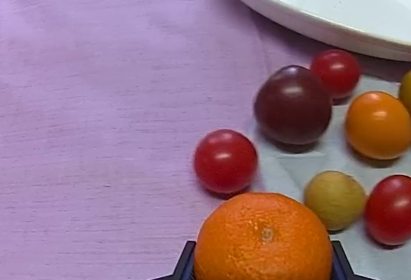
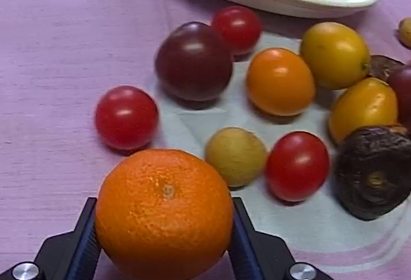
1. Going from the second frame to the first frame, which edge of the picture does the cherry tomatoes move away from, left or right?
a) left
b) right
a)
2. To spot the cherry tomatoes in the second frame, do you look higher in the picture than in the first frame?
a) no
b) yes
b)
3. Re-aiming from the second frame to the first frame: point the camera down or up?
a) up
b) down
a)
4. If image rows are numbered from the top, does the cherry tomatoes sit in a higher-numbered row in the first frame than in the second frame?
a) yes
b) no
a)
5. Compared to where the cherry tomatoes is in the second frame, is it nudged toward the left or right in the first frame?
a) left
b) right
b)
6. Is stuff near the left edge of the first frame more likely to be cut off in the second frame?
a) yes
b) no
a)
